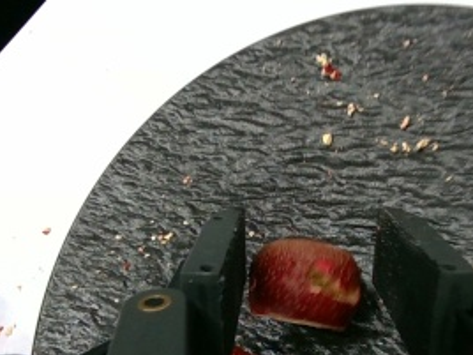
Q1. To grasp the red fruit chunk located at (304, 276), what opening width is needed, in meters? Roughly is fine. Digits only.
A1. 0.03

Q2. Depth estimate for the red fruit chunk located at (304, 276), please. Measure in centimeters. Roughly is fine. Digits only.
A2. 9

